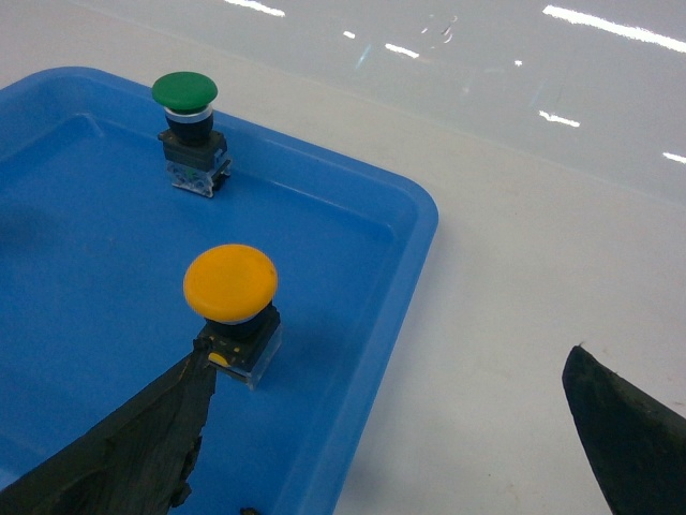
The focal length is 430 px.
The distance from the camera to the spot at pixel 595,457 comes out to 0.089 m.
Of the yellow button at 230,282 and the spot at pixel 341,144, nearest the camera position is the yellow button at 230,282.
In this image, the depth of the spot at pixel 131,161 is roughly 0.323 m.
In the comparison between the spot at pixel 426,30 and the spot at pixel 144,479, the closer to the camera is the spot at pixel 144,479.
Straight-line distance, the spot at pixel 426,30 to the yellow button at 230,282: 0.337 m.
